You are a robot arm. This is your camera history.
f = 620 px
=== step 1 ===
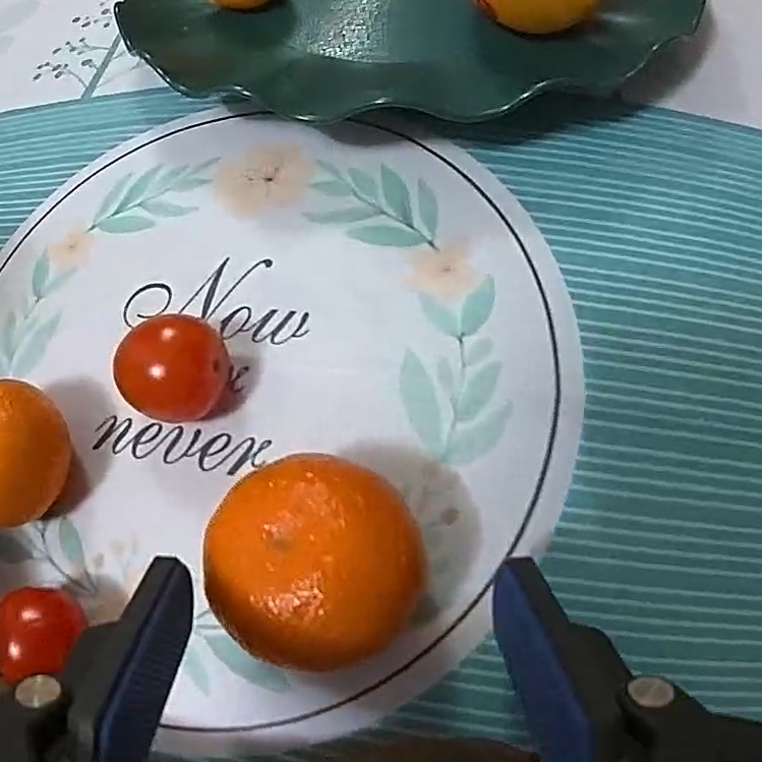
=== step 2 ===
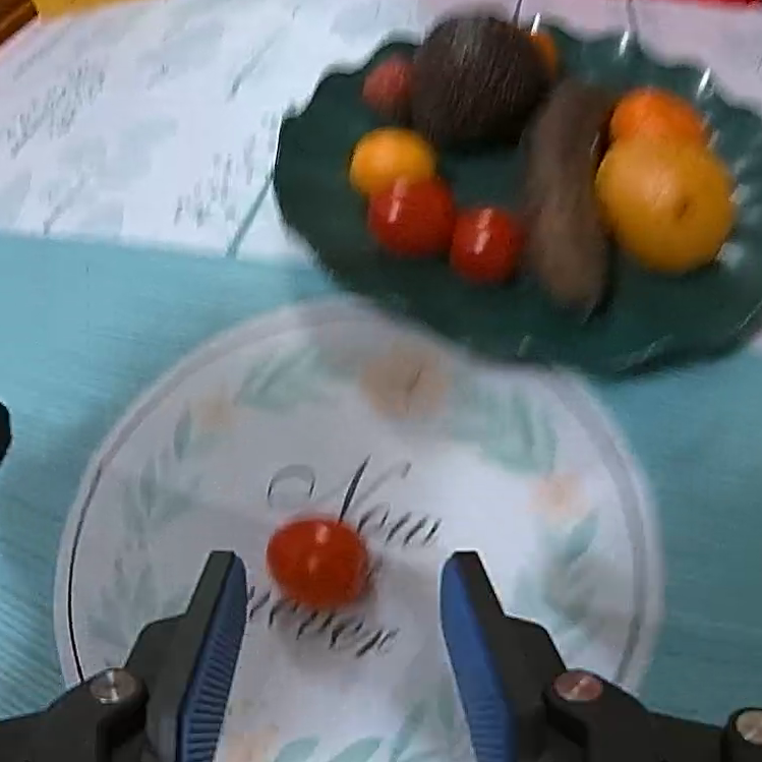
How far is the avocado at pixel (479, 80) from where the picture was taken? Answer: It's 230 mm away.
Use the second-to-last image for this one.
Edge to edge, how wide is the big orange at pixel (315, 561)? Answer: I'd estimate 43 mm.
